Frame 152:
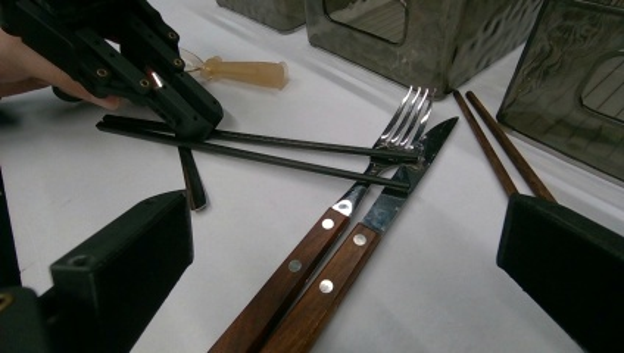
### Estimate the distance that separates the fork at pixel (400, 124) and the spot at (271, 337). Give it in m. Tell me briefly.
Around 0.145 m.

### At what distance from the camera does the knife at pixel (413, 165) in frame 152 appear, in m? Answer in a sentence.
It's about 0.184 m away.

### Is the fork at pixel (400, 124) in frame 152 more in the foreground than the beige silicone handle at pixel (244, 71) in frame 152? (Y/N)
Y

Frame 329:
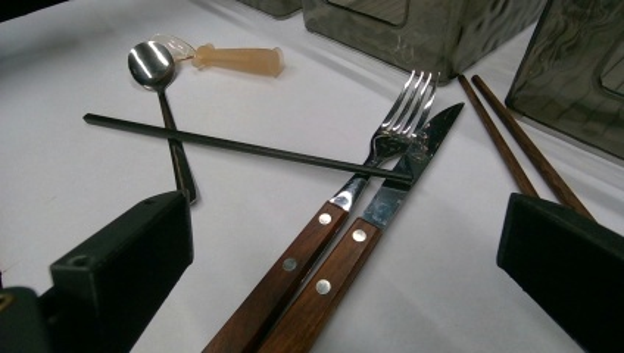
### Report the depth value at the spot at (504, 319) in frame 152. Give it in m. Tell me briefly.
Somewhere near 0.129 m.

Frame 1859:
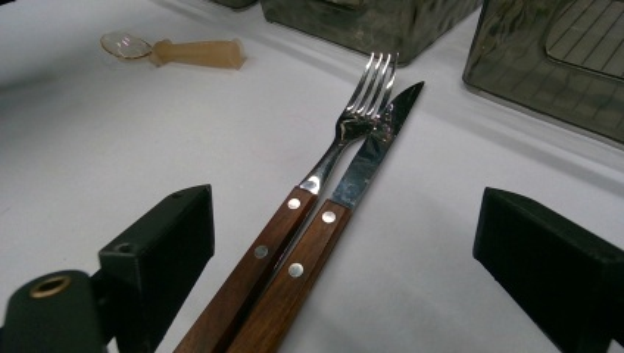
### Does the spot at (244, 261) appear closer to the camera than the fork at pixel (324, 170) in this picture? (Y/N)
Y

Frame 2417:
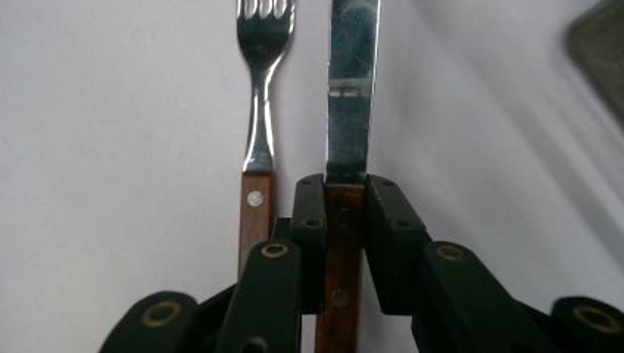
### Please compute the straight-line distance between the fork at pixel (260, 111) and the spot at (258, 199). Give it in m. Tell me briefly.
Approximately 0.037 m.

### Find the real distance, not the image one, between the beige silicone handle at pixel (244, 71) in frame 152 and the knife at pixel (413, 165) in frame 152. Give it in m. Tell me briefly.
Looks like 0.160 m.

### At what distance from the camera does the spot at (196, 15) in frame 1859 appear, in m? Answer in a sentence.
The camera is 0.315 m from the spot at (196, 15) in frame 1859.

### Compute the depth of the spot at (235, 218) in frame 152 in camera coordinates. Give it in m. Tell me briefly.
0.178 m or so.

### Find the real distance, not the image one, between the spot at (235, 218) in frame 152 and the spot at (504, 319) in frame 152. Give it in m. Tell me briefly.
Estimated: 0.134 m.

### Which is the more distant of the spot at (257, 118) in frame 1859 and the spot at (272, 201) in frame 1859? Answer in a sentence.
The spot at (257, 118) in frame 1859 lies farther out.

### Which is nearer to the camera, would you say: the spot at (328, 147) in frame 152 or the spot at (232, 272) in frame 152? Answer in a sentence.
The spot at (232, 272) in frame 152 is closest.

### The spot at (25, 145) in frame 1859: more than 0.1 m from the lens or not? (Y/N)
Y

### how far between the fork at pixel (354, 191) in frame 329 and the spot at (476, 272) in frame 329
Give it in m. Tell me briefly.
~0.064 m

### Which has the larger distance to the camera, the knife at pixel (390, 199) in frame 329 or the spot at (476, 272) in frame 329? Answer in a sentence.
It's the knife at pixel (390, 199) in frame 329.

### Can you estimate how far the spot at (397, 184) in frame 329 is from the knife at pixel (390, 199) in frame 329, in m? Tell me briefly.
About 0.010 m, straight-line.

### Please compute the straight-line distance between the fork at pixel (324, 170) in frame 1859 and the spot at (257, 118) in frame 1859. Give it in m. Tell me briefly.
Roughly 0.066 m in a straight line.

